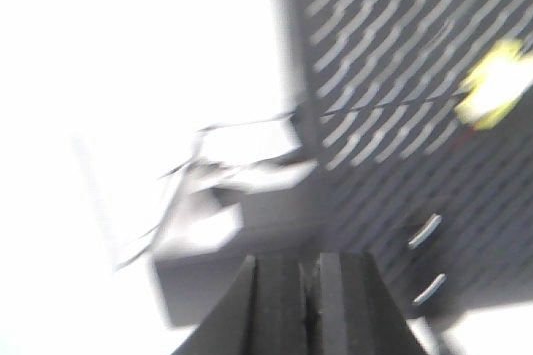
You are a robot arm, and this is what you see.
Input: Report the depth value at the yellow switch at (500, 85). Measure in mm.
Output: 306 millimetres.
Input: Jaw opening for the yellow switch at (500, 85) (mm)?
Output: 35 millimetres.
